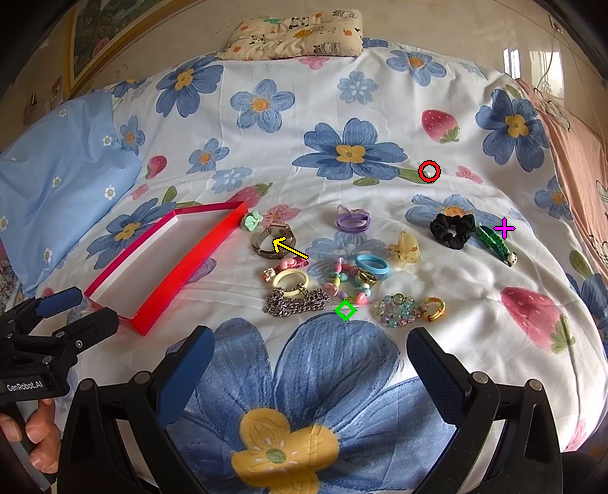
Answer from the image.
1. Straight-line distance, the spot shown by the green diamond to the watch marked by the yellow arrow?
The distance of the spot shown by the green diamond from the watch marked by the yellow arrow is about 16.0 centimetres.
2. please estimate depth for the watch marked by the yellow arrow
From where the picture was taken, the watch marked by the yellow arrow is about 33.4 centimetres away.
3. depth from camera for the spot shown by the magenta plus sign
The camera's distance to the spot shown by the magenta plus sign comes out to 28.6 centimetres.
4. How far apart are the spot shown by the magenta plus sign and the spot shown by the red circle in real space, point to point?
Measured in 3D, the distance from the spot shown by the magenta plus sign to the spot shown by the red circle is 23.9 centimetres.
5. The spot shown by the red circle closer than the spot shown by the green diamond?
No.
